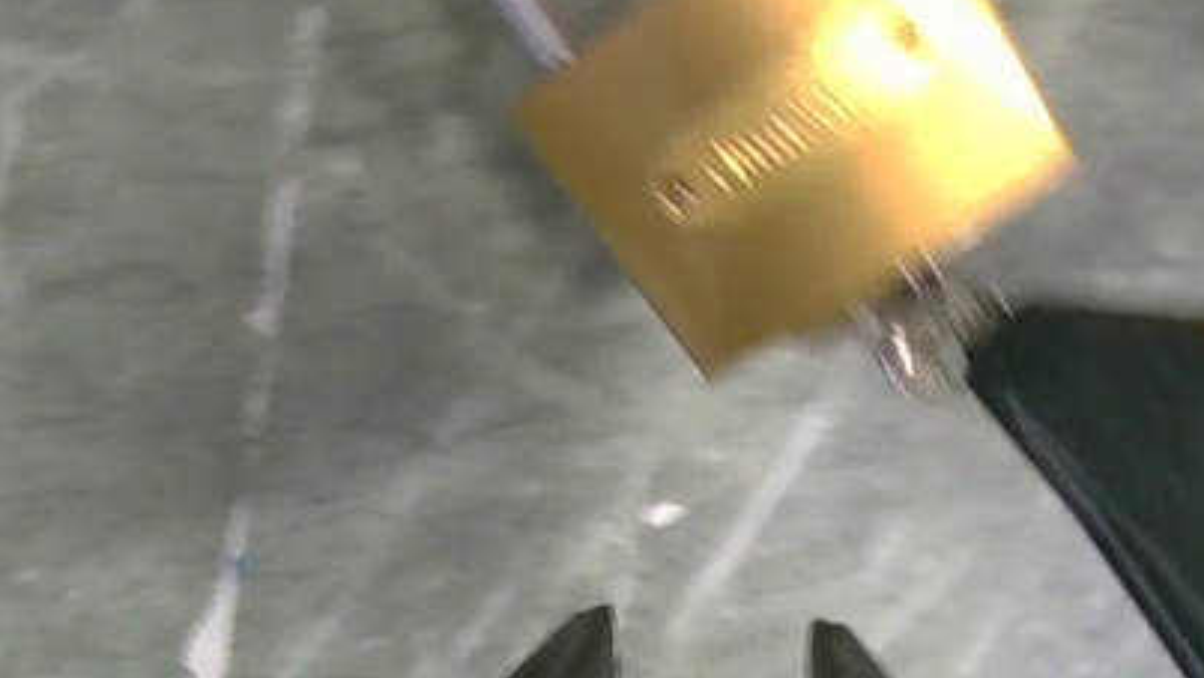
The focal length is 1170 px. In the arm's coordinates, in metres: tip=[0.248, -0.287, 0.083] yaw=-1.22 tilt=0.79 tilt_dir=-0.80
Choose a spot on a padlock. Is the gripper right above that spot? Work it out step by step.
Padlock: at (811, 117)
Going straight down, the gripper lands at: (437, 429)
Error right in the image ≈ 0.027 m
Error up in the image ≈ 0.058 m
Image right, in the arm's axes = (cos(yaw), sin(yaw)) = (cos(-1.22), sin(-1.22)) = (0.344, -0.939)
Image up, in the arm's axes = (-sin(yaw), cos(yaw)) = (0.939, 0.344)
Move = error right · image right + error up · image up = 0.027 · (0.344, -0.939) + 0.058 · (0.939, 0.344) = (0.064, -0.005) m
Target = tip + move = (0.248, -0.287) + (0.064, -0.005) = (0.312, -0.292) m
Length of the move = √(0.064² + (-0.005)²) = 0.064 m
Lined up (within 0.02 m)? 0.064 ≥ 0.02, so no
